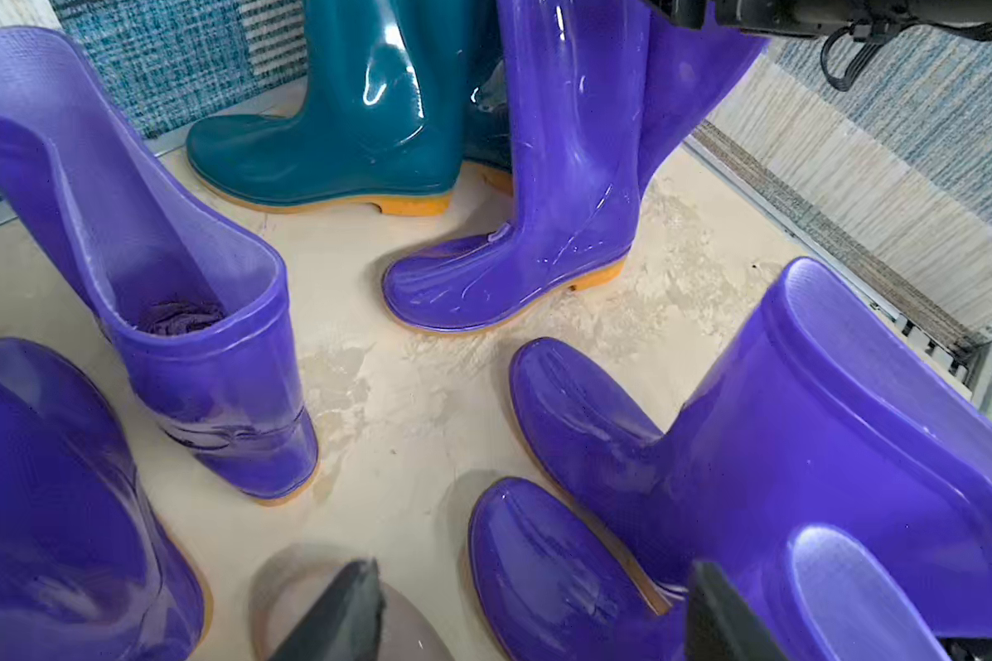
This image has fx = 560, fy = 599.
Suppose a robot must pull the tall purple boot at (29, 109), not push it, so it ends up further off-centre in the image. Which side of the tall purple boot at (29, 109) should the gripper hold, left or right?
Left

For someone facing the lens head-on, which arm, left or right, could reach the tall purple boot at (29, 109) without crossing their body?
Right

